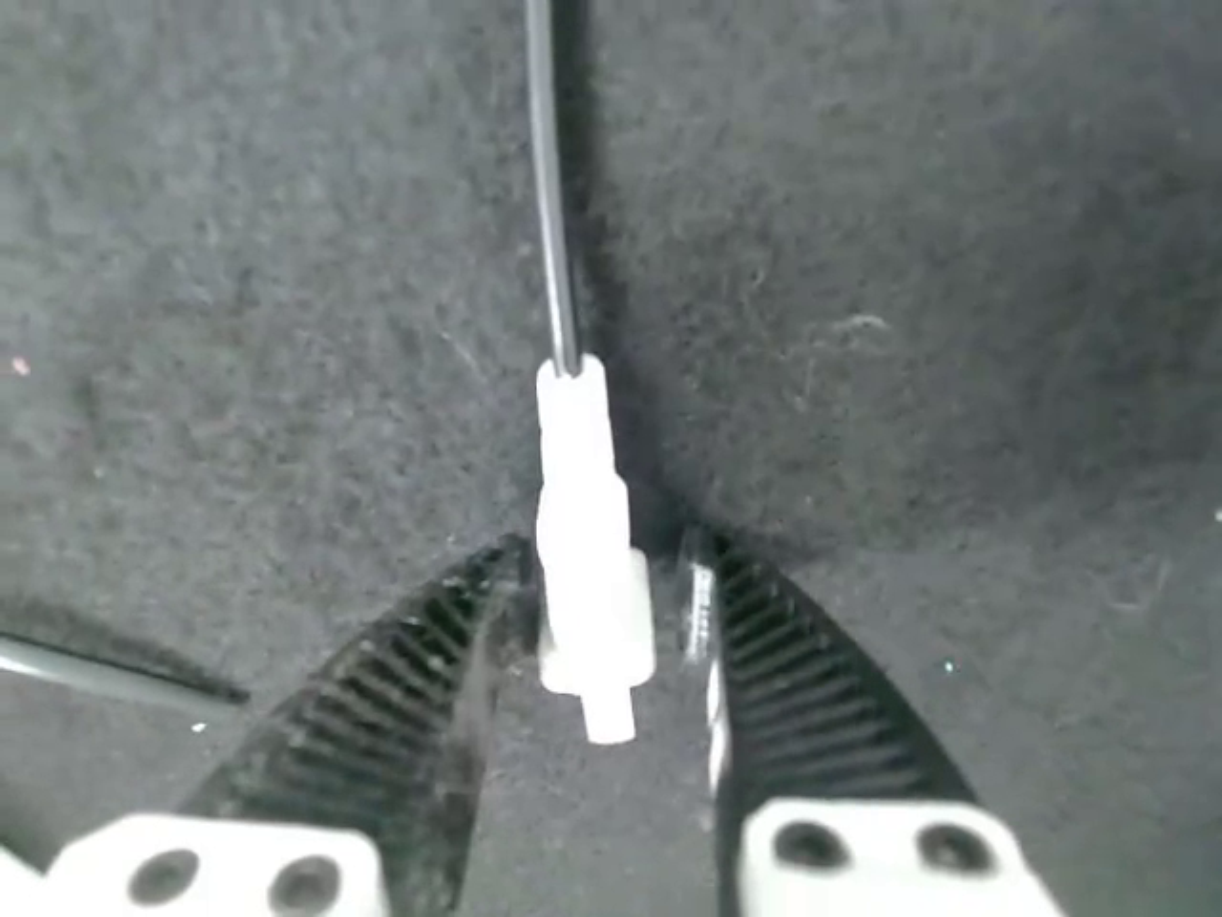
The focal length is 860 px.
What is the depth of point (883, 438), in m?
0.11
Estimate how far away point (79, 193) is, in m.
0.09
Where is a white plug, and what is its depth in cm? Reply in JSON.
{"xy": [596, 648], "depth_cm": 11.2}
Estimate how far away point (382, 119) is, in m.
0.09
